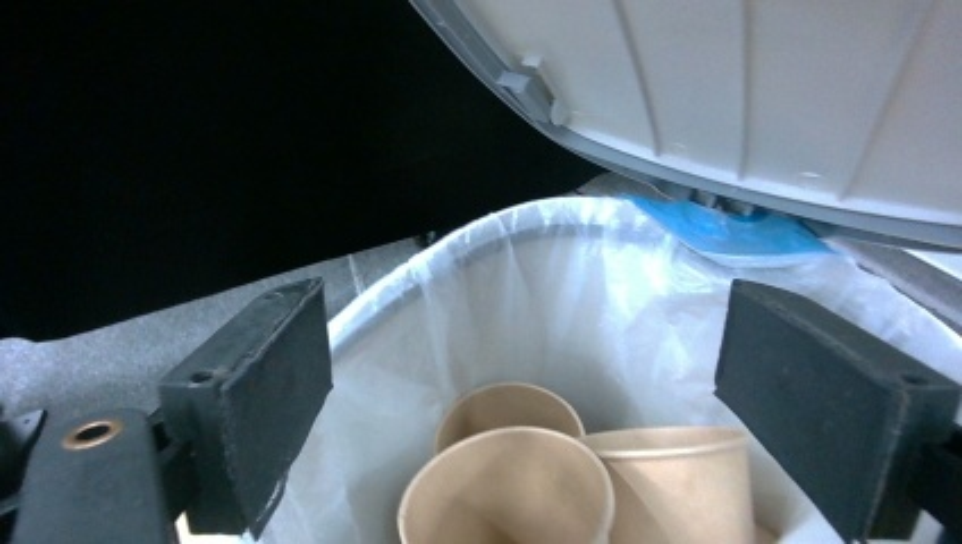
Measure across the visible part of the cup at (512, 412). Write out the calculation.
True size: about 6.6 cm
Edge pixels: (442, 421), (571, 406)
Apparent size = sqrt((571 - 442)^2 + (421 - 406)^2) = 130 px
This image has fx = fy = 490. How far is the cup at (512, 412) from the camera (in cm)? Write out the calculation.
Depth = focal length * true size / apparent size = 490 * 6.6 / 130 = 24.9 cm
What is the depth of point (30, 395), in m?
1.20
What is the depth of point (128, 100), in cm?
62.3
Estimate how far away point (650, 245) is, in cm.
21.4
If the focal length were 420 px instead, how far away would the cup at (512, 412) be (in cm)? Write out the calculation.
Depth = focal length * true size / apparent size = 420 * 6.6 / 130 = 21.3 cm
